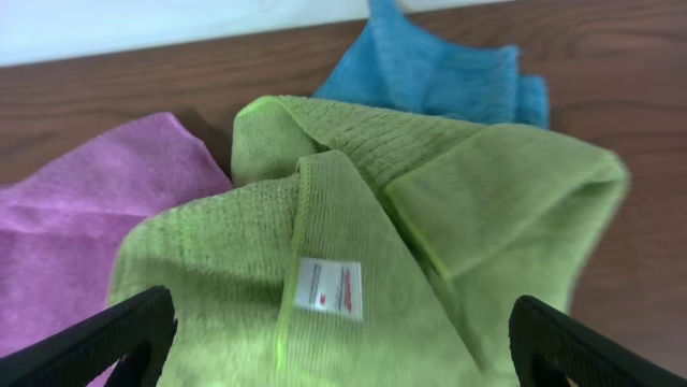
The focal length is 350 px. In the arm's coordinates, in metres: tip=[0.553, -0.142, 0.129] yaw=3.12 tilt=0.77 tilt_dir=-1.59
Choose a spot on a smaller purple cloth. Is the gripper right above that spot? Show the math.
Smaller purple cloth: pixel (144, 168)
Where the gripper would land: (340, 318)
Gap right in the picture ≈ -0.117 m
Gap up in the picture ≈ 0.081 m
Picture right, in the arm's axes = (cos(yaw), sin(yaw)) = (cos(3.12), sin(3.12)) = (-1.000, 0.022)
Picture up, in the arm's axes = (-sin(yaw), cos(yaw)) = (-0.022, -1.000)
Move = gap right * picture right + gap up * picture up = -0.117 * (-1.000, 0.022) + 0.081 * (-0.022, -1.000) = (0.115, -0.084) m
Target = tip + move = (0.553, -0.142) + (0.115, -0.084) = (0.668, -0.226) m
Distance to move = sqrt(0.115^2 + (-0.084)^2) = 0.142 m
Lined up (within 0.02 m)? 0.142 >= 0.02, so no
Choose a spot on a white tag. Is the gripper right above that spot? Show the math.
White tag: pixel (330, 278)
Where the gripper would land: (340, 318)
Gap right in the picture ≈ -0.005 m
Gap up in the picture ≈ 0.016 m
Picture right, in the arm's axes = (cos(yaw), sin(yaw)) = (cos(3.12), sin(3.12)) = (-1.000, 0.022)
Picture up, in the arm's axes = (-sin(yaw), cos(yaw)) = (-0.022, -1.000)
Move = gap right * picture right + gap up * picture up = -0.005 * (-1.000, 0.022) + 0.016 * (-0.022, -1.000) = (0.005, -0.016) m
Target = tip + move = (0.553, -0.142) + (0.005, -0.016) = (0.558, -0.158) m
Distance to move = sqrt(0.005^2 + (-0.016)^2) = 0.017 m
Lined up (within 0.02 m)? 0.017 < 0.02, so yes
